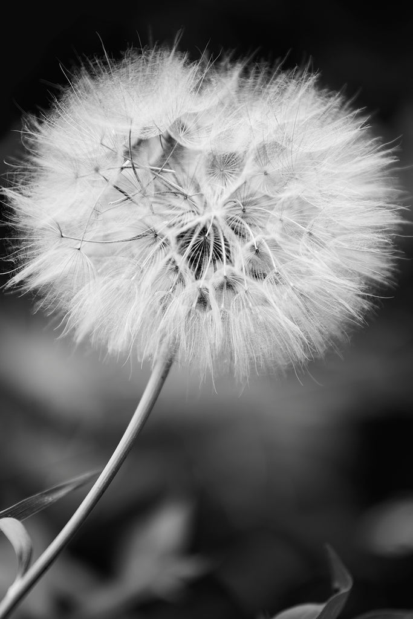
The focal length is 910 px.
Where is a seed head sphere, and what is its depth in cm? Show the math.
Pixel: (203, 211)
Edges: (11, 187), (392, 236)
Apparent size = sqrt((392 - 11)^2 + (236 - 187)^2) = 384 px
Physical size ≈ 8.2 cm
Depth = focal length * physical size / apparent size = 910 * 8.2 / 384 = 19.4 cm
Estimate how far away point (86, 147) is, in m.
0.195
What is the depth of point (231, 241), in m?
0.191
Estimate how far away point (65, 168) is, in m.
0.199
